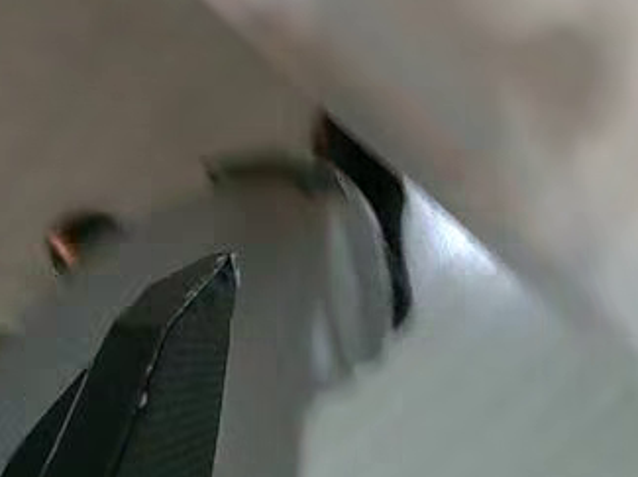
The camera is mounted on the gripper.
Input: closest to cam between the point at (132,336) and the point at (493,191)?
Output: point at (132,336)
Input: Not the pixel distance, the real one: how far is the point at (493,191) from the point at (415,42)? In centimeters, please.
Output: 4.0
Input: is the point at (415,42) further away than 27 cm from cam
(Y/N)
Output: N.
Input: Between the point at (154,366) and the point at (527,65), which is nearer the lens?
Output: point at (154,366)
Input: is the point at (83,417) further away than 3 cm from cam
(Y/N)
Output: Y.
